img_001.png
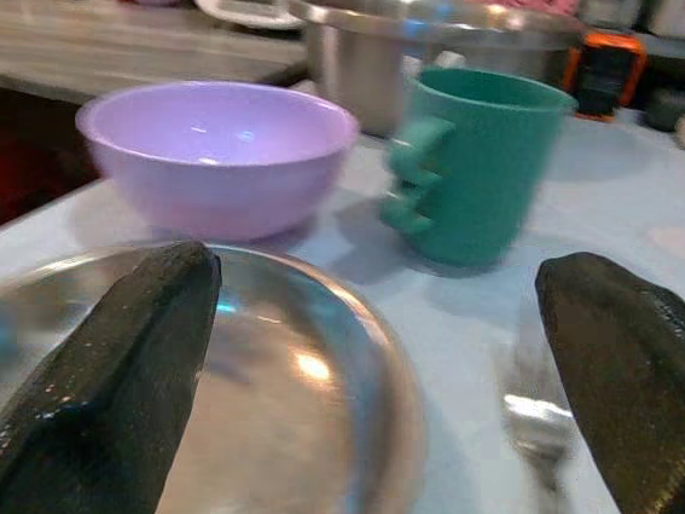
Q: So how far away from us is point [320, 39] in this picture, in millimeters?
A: 405 mm
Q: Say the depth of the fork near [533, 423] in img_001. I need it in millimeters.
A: 182 mm
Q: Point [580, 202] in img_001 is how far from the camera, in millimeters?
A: 356 mm
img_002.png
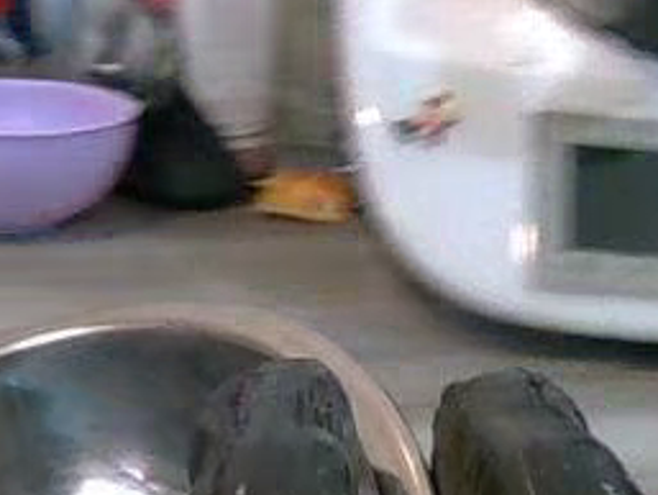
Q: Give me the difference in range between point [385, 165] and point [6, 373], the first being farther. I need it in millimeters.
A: 279 mm
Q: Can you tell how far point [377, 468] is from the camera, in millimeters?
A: 103 mm
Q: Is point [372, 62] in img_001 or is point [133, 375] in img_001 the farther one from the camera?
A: point [372, 62] in img_001
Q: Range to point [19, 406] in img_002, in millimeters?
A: 185 mm
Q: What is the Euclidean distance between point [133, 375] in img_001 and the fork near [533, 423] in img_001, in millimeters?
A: 160 mm
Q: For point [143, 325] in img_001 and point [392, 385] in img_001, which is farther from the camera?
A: point [392, 385] in img_001
